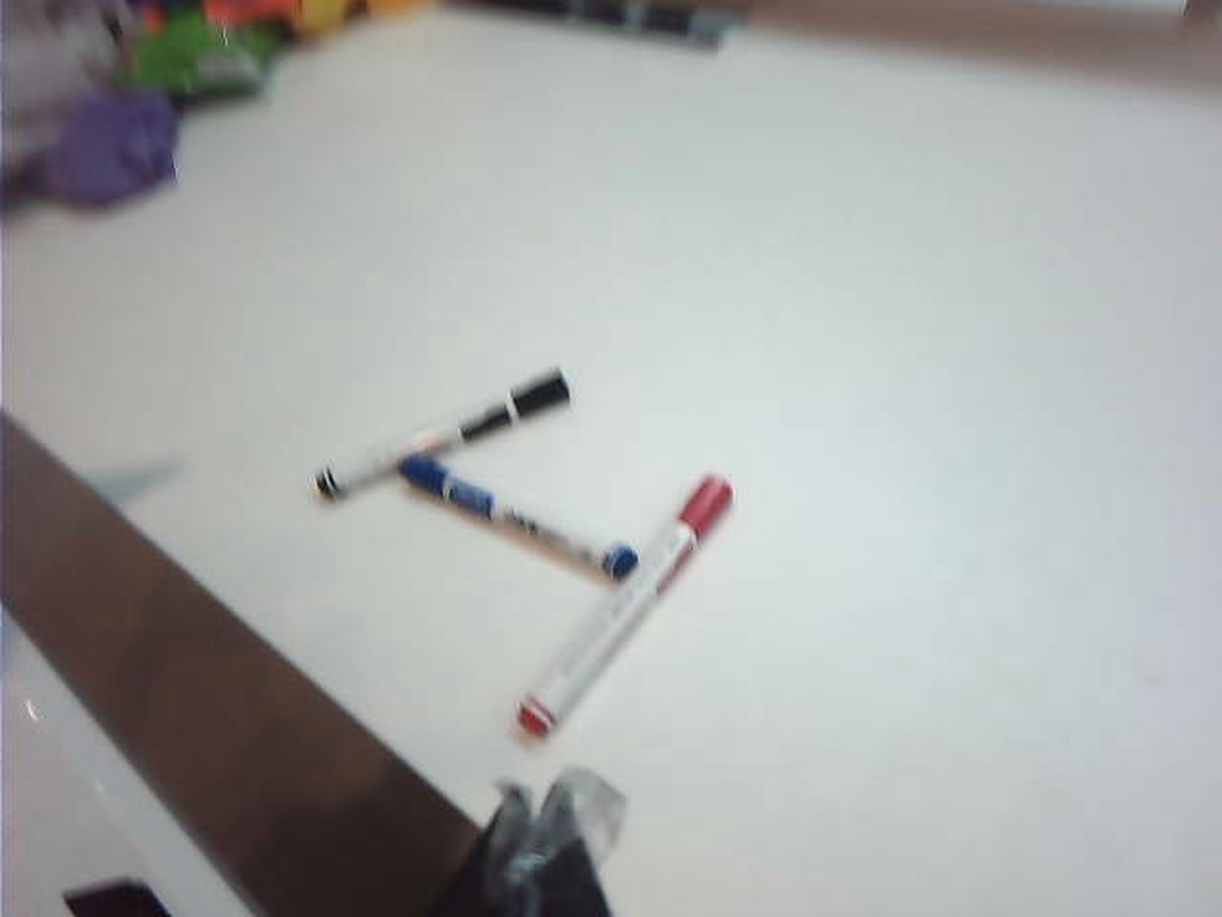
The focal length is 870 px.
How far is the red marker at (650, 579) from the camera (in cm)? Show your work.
Physical size ≈ 14.5 cm
Endpoints: (527, 730), (729, 483)
Size in the image = sqrt((729 - 527)^2 + (730 - 483)^2) = 319 px
Distance = focal length * physical size / size in the image = 870 * 14.5 / 319 = 39.5 cm
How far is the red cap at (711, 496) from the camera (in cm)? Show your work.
Physical size ≈ 2.9 cm
Endpoints: (689, 526), (725, 479)
Size in the image = sqrt((725 - 689)^2 + (526 - 479)^2) = 59 px
Distance = focal length * physical size / size in the image = 870 * 2.9 / 59 = 42.8 cm
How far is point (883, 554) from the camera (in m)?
0.387
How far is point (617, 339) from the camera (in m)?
0.513
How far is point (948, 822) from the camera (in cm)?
31.4
